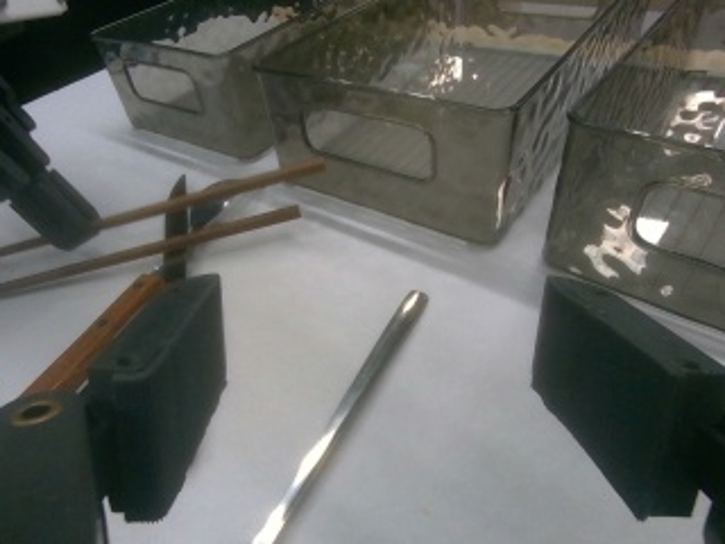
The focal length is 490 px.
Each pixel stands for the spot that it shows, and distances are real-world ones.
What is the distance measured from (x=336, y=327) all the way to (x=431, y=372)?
0.049 meters

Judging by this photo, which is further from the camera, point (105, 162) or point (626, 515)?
point (105, 162)

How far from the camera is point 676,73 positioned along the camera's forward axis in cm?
34.9

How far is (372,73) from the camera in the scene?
14.79 inches

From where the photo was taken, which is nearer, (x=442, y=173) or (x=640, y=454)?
(x=640, y=454)

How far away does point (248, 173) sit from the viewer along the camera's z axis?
33.9 centimetres

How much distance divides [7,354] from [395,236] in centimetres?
20.8

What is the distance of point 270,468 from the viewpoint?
183 mm

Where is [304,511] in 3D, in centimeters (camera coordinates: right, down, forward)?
(-2.0, 8.4, 17.1)

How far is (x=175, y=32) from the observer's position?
42.4cm

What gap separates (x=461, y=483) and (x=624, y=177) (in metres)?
0.129

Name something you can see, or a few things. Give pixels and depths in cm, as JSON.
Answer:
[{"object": "spoon handle", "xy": [343, 409], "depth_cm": 19.9}]

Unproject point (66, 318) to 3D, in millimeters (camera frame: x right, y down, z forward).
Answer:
(-156, 24, 250)

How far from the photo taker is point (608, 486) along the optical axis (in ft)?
0.559

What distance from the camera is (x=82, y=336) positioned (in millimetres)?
226

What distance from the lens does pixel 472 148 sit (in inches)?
8.81

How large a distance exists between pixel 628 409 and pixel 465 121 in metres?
0.162

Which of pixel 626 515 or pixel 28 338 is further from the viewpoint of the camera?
pixel 28 338
